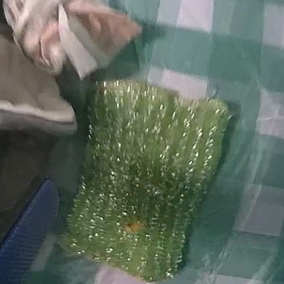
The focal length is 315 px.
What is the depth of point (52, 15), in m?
0.151
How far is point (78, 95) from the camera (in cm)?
18.7
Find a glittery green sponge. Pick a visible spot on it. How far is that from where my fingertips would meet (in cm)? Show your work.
Where the fingertips would meet: pixel (175, 183), depth ~ 12.9 cm
Glittery green sponge: pixel (145, 169), depth ~ 17.7 cm
Ahead = object depth - fingertip depth = 17.7 - 12.9 = 4.8 cm
Right of the fingertips ~ -1.7 cm
Down from the fingertips ~ 0.5 cm
Distance = sqrt(ahead**2 + right**2 + down**2) = sqrt(4.8**2 + (-1.7)**2 + 0.5**2) = 5.1 cm
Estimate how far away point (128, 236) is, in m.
0.170
